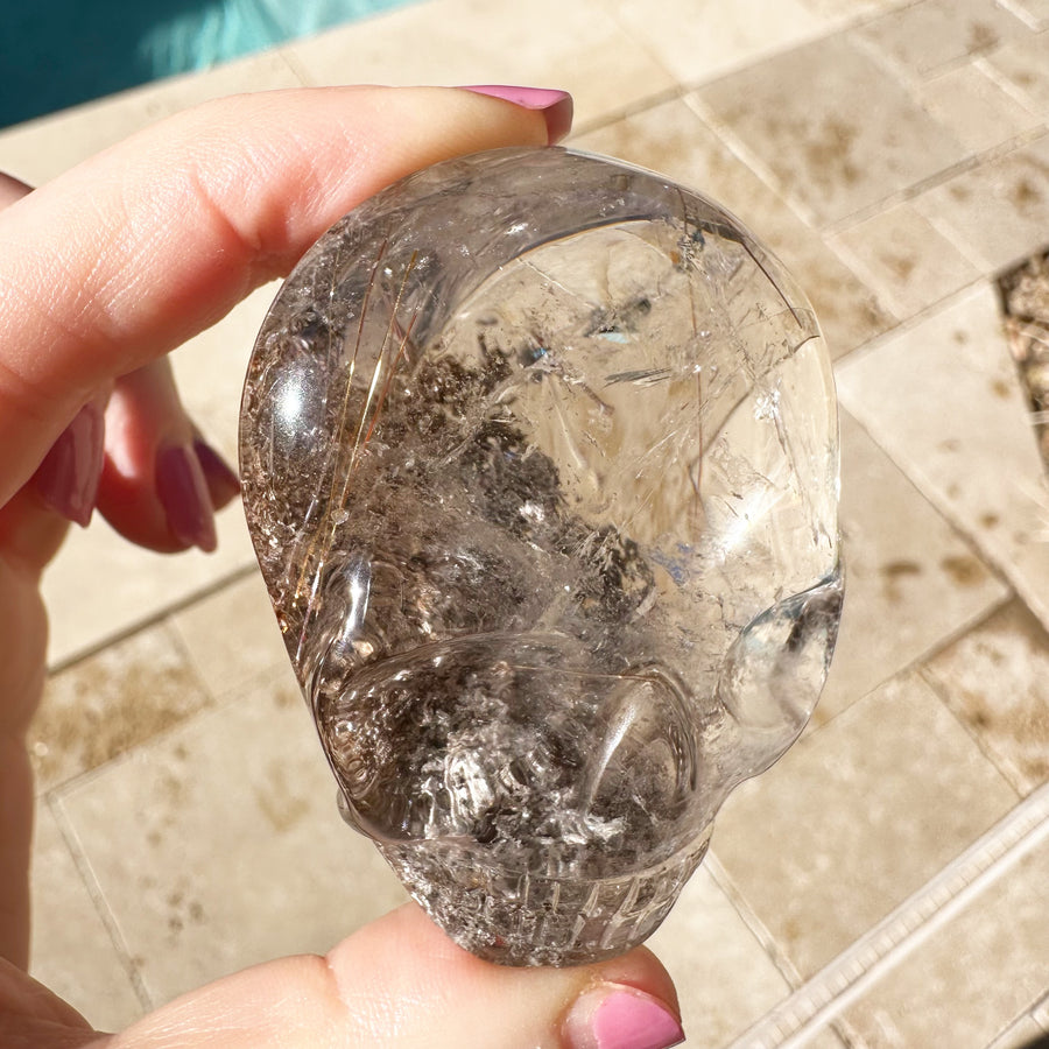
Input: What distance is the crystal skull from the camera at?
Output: The crystal skull sits about 0.152 m away.
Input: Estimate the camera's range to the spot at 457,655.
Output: Approximately 0.149 m.
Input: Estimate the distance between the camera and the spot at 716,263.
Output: Its depth is about 0.152 m.
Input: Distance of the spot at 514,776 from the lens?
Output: Around 0.146 m.
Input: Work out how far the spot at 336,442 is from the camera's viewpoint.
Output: That's 0.149 m.
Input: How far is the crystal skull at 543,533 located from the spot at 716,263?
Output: Close to 0.030 m.
